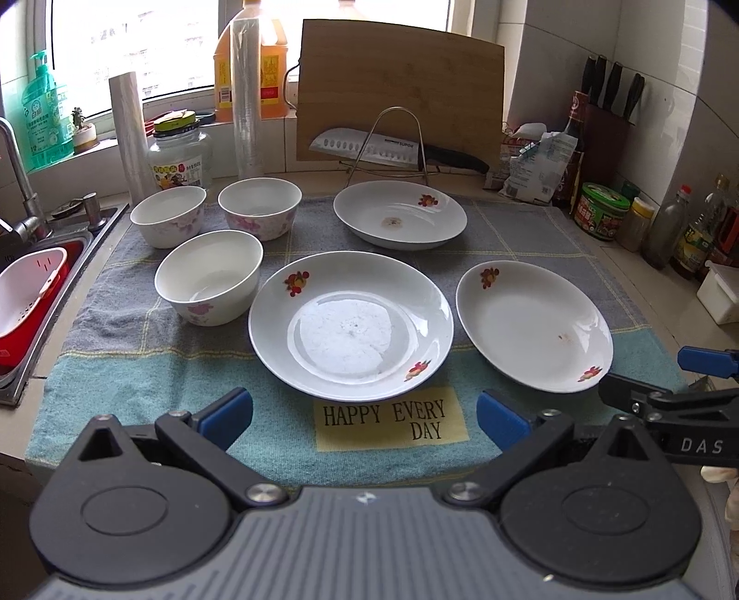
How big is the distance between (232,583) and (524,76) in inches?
30.57

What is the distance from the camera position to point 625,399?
141 millimetres

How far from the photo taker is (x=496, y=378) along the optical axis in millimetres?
299

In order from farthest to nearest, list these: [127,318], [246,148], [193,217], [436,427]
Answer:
[246,148] > [193,217] > [127,318] > [436,427]

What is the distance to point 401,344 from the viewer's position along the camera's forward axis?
0.32m

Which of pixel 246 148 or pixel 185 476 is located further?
pixel 246 148

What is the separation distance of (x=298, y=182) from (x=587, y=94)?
576 millimetres

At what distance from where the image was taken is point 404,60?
1.493 feet

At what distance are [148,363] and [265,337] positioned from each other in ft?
0.40

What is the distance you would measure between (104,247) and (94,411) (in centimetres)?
30.6

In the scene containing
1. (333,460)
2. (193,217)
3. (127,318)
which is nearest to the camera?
(333,460)

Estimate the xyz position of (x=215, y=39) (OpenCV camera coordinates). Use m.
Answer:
(-0.319, -0.571, 0.504)

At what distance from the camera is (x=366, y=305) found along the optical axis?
0.35m

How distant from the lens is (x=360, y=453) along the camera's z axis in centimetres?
24.1

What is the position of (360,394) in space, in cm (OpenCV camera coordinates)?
(-0.4, 6.4, 25.5)

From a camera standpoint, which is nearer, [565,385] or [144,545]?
[144,545]

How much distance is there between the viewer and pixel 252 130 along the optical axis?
0.49m

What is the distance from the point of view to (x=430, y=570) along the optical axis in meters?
0.04

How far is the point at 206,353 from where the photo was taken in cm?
29.4

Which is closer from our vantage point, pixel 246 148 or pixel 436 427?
pixel 436 427

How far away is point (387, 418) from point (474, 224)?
35.7 cm

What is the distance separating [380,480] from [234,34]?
1.925ft

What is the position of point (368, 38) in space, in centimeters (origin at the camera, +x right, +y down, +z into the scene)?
(0.4, -44.1, 43.0)
